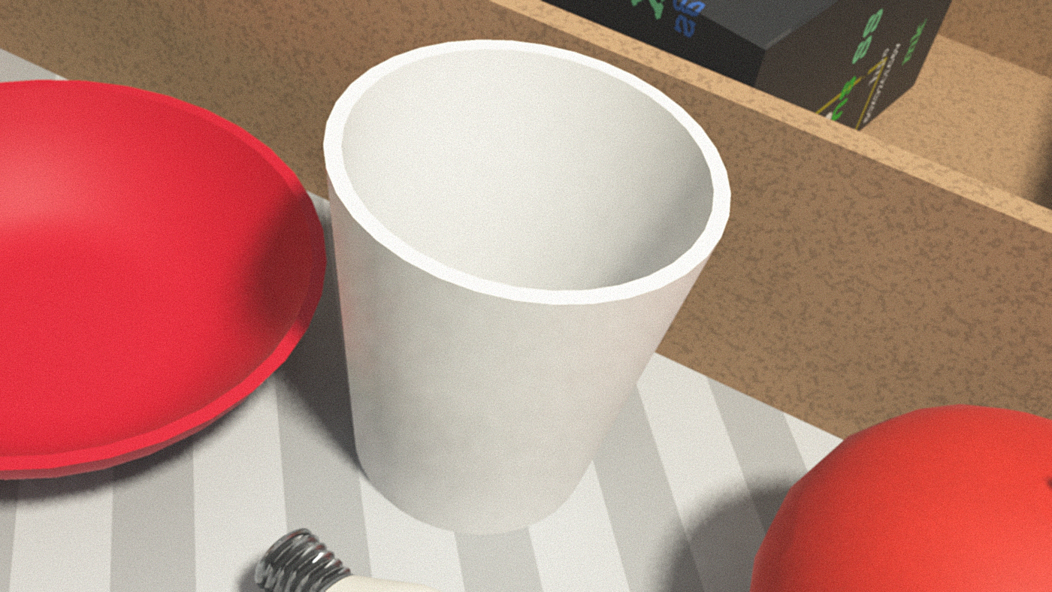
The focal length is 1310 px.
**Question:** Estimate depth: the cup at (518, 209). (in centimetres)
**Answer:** From the lens, the cup at (518, 209) is about 28.1 centimeters away.

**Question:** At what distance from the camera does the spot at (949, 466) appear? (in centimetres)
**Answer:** The spot at (949, 466) has a depth from the camera of 21.1 centimeters.

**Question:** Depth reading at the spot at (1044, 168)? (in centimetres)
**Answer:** The estimated depth of the spot at (1044, 168) from the camera is 39.8 centimeters.

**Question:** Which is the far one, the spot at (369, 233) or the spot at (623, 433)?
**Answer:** When the spot at (369, 233) and the spot at (623, 433) are compared by camera distance, the farther is the spot at (623, 433).

